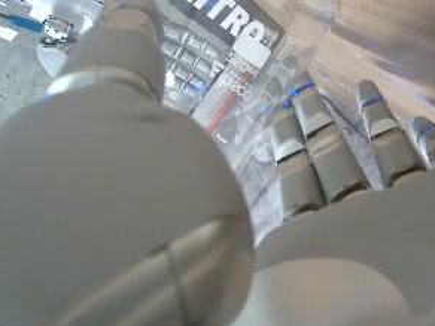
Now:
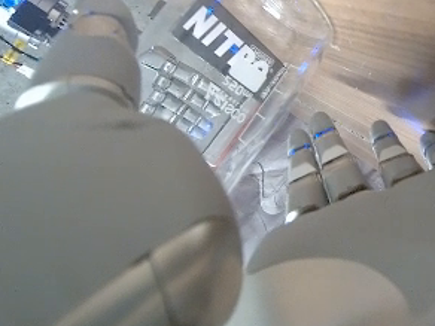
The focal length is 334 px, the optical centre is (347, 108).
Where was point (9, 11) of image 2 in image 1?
out of view
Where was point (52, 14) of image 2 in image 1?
out of view
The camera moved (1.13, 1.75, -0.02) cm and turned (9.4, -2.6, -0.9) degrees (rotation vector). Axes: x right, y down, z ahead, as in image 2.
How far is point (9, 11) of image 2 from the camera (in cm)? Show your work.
Same point in image 1: out of view, so can't triangulate
Depth ≈ 33.2 cm
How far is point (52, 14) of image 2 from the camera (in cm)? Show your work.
Same point in image 1: out of view, so can't triangulate
Depth ≈ 35.9 cm
